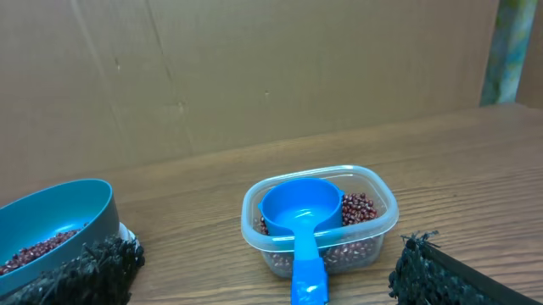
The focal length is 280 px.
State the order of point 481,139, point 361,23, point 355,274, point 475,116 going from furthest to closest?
point 475,116
point 361,23
point 481,139
point 355,274

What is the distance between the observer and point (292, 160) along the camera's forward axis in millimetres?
546

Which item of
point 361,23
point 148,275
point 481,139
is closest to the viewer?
point 148,275

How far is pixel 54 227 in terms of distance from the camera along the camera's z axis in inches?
14.70

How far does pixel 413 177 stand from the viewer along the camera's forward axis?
16.69 inches

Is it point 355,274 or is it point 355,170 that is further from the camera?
point 355,170

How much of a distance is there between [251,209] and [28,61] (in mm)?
583

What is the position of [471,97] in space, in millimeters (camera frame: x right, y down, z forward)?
(454, -122, 611)

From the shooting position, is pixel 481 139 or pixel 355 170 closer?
pixel 355 170

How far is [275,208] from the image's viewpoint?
0.328 m

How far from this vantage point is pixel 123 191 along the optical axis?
1.808 feet

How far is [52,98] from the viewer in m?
0.585

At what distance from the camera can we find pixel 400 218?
352mm

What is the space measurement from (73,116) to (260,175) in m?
0.445

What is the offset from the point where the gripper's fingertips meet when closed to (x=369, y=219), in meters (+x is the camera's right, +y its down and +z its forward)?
(0.112, 0.041, 0.209)

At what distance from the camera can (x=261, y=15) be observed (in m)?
0.534

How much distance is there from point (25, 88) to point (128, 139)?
8.81 inches

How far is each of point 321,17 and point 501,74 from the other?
0.414m

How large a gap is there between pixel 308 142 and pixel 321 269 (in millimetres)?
417

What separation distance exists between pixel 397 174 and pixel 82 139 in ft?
2.175

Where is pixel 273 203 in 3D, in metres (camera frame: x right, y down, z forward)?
(0.005, 0.062, 0.326)

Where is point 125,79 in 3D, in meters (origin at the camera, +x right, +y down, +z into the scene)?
(-0.300, -0.151, 0.574)

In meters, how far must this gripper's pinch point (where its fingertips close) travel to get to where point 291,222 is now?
0.243

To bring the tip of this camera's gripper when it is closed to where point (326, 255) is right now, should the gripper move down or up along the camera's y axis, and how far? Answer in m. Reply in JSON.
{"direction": "down", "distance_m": 0.065}

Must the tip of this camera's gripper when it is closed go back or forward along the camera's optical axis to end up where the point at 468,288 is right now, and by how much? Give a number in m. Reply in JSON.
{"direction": "back", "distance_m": 0.031}

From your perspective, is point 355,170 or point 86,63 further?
point 86,63

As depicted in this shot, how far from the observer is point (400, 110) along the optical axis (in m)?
0.622
